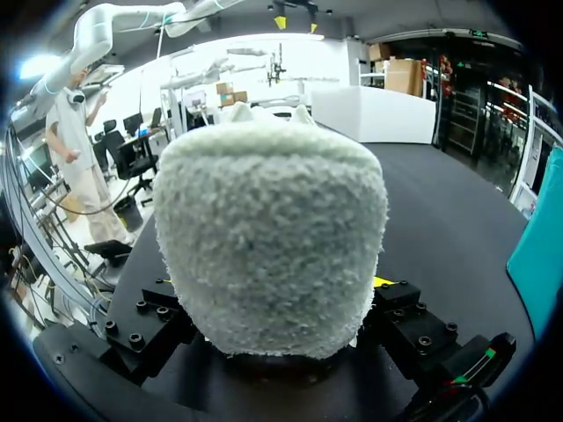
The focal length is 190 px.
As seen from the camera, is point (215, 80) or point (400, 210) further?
point (215, 80)

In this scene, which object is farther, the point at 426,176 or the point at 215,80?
the point at 215,80

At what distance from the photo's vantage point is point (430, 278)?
0.362ft

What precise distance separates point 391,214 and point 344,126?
1.180 feet

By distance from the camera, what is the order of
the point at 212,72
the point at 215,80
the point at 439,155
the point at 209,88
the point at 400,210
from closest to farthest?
the point at 400,210
the point at 439,155
the point at 212,72
the point at 215,80
the point at 209,88

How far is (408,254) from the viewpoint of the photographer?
0.14m

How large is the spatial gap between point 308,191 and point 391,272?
129 millimetres

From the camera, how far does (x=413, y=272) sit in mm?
119

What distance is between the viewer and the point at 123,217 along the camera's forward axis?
1.20m

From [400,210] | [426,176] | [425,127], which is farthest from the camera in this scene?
[425,127]

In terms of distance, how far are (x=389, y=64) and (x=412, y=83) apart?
738mm

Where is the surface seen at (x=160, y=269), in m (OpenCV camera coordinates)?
(-0.114, 0.058, 0.139)

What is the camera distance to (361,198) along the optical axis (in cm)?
4.5

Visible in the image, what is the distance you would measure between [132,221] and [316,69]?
4660mm

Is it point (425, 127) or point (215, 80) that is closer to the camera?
point (425, 127)

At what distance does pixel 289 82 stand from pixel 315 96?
3672 millimetres

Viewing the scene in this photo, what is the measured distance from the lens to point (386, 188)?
228mm

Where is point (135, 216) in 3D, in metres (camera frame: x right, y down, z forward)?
(-1.369, 0.085, 1.325)

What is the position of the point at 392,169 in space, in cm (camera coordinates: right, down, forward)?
(19.2, -6.7, 28.1)

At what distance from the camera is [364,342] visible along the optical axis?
0.239 feet

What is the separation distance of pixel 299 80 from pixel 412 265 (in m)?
4.27

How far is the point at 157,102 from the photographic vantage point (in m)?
2.90

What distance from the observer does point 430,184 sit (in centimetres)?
23.5
